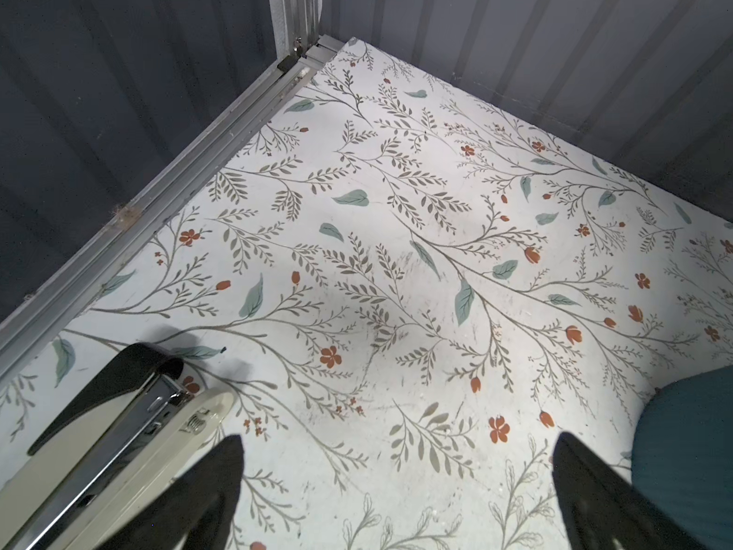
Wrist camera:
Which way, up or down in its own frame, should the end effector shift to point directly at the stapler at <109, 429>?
down
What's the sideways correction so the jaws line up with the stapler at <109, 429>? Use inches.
left 5.8 inches
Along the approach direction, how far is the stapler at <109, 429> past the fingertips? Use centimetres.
5.1 centimetres
